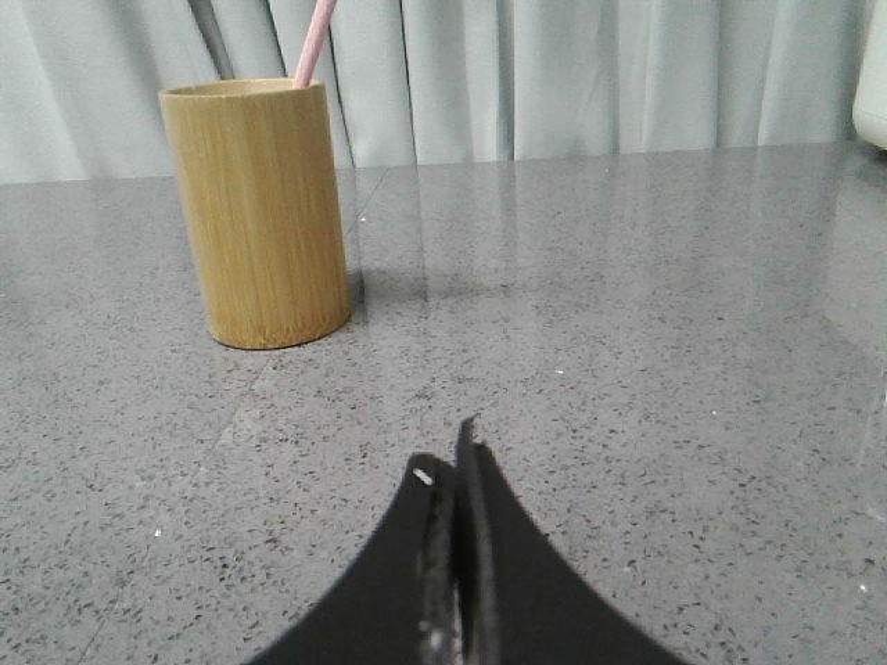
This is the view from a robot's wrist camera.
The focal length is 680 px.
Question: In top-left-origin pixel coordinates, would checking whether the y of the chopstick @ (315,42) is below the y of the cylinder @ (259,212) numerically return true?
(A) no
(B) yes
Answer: B

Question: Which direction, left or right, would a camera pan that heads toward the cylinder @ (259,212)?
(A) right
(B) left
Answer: B

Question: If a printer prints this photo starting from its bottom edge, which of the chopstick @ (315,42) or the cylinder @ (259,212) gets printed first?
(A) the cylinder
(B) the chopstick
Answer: A

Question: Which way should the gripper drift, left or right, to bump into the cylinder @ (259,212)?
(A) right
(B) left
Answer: B

